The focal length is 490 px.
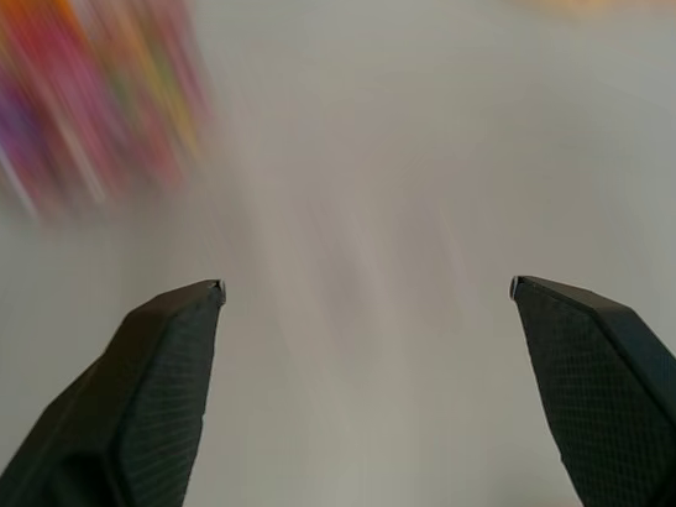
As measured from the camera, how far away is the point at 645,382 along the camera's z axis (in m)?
0.061

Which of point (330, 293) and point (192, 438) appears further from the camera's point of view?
point (330, 293)

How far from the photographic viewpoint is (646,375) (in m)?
0.062

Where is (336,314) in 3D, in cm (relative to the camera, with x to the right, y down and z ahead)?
(-0.1, 2.7, 21.5)

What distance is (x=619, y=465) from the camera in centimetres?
6.5

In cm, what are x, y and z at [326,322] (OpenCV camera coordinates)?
(-0.5, 3.0, 21.3)

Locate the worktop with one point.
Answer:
(367, 208)

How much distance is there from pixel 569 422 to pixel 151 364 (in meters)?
0.065

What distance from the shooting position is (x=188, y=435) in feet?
0.252

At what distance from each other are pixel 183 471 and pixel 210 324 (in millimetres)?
27

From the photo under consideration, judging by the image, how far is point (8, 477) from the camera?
0.056 metres

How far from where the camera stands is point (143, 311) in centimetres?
7.7

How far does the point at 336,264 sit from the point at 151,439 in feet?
0.569

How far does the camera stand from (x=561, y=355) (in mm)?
82

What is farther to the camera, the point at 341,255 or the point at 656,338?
the point at 341,255

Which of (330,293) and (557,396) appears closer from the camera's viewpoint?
(557,396)

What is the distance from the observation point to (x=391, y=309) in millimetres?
214

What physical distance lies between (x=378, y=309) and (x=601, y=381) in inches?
5.80
